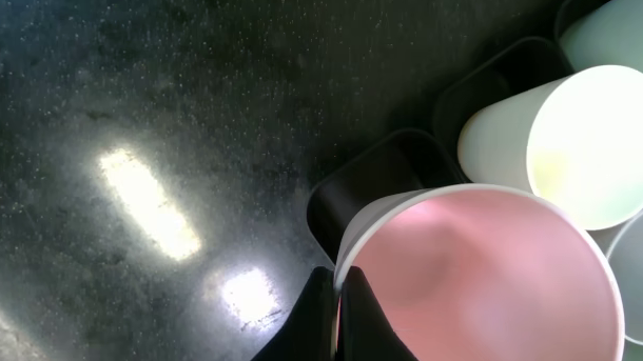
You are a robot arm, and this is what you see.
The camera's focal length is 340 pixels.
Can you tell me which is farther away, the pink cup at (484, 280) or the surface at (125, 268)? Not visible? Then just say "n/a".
The surface at (125, 268)
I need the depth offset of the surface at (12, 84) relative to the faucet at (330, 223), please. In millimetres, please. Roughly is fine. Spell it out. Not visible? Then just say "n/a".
n/a
